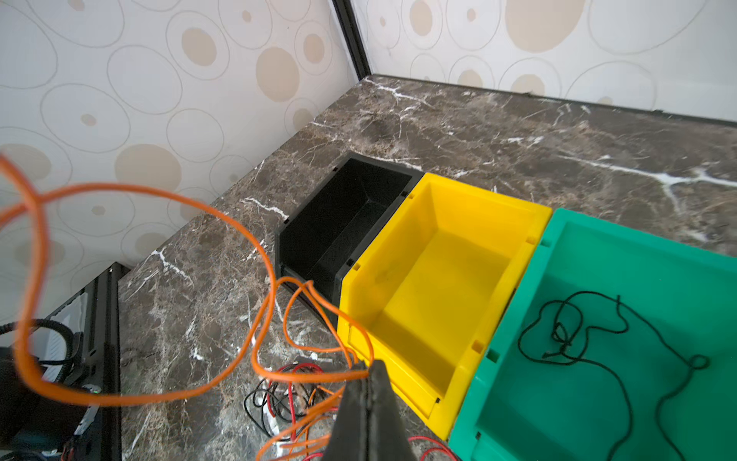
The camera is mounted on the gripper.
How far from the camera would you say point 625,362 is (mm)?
That's 196 millimeters.
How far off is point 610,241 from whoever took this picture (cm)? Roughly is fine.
Depth: 18 centimeters.
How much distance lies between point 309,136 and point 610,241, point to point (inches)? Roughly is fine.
It comes to 22 inches.
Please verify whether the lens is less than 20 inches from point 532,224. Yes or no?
yes
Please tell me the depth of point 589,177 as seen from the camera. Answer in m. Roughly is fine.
0.30 meters or so.
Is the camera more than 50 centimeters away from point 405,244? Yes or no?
no
